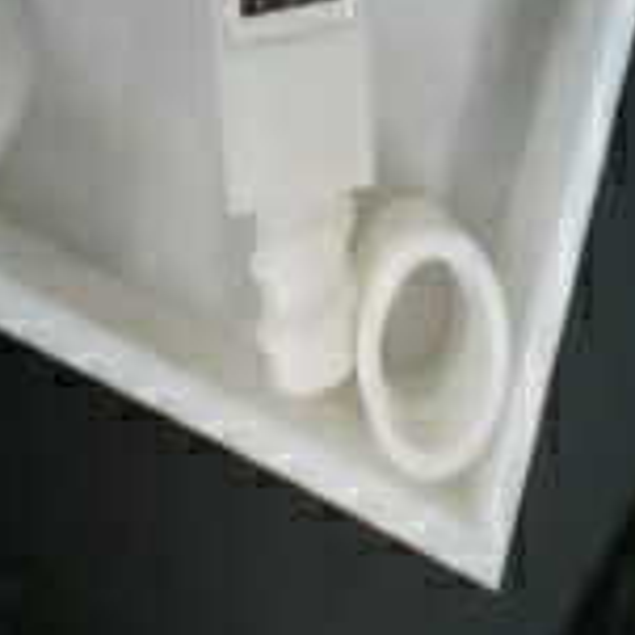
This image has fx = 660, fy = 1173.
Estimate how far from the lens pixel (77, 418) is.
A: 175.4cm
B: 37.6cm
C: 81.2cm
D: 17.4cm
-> D
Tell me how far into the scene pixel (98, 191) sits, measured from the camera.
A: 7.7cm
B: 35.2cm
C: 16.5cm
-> C
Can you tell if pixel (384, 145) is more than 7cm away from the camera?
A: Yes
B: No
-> A
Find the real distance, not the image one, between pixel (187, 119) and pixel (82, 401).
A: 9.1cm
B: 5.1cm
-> B
